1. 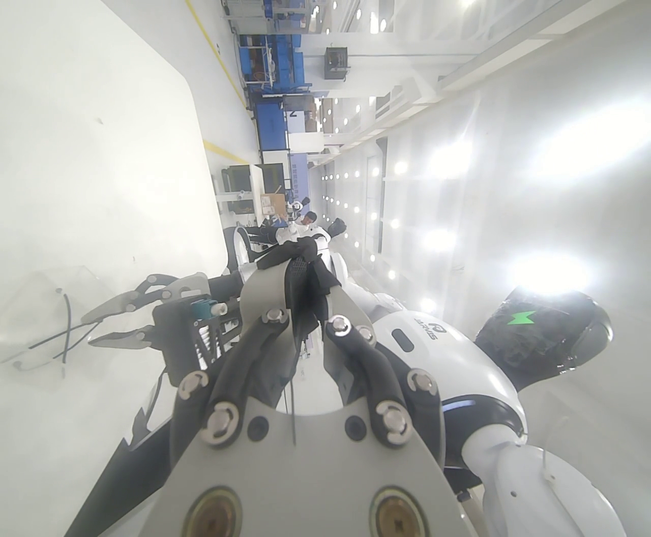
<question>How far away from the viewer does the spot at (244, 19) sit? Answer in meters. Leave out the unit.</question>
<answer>3.69</answer>
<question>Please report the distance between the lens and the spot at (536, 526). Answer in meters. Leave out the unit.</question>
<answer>0.25</answer>
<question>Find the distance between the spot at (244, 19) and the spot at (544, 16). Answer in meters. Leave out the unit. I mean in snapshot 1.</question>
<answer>4.15</answer>
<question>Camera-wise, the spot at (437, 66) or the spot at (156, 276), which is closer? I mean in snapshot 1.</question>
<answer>spot at (156, 276)</answer>
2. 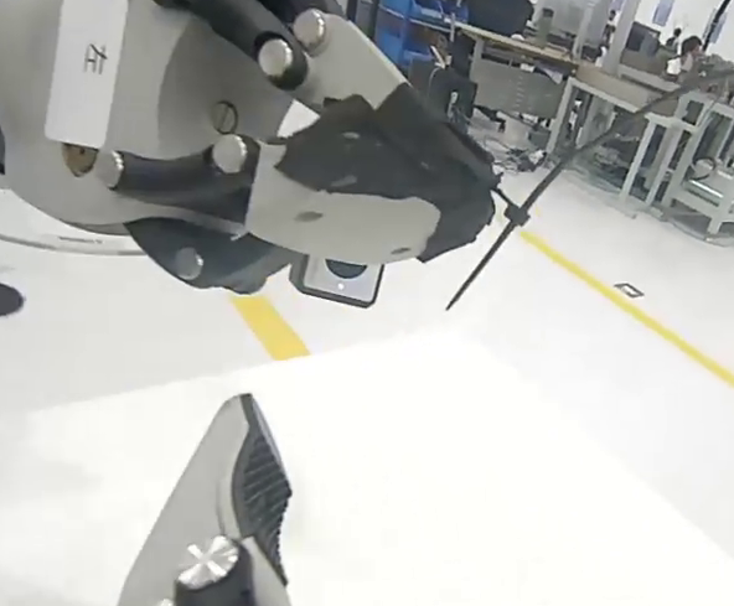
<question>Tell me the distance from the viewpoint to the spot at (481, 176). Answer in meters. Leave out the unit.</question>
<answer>0.13</answer>
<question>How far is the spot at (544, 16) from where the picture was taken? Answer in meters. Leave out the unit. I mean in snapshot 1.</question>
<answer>2.74</answer>
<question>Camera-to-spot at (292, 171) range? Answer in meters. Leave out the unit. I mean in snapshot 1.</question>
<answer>5.90</answer>
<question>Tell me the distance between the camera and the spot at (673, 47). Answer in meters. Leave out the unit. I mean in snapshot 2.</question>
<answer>3.75</answer>
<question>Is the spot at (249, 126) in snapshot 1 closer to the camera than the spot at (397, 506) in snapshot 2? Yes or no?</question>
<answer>No</answer>
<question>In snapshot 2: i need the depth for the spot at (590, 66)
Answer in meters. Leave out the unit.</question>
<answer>3.77</answer>
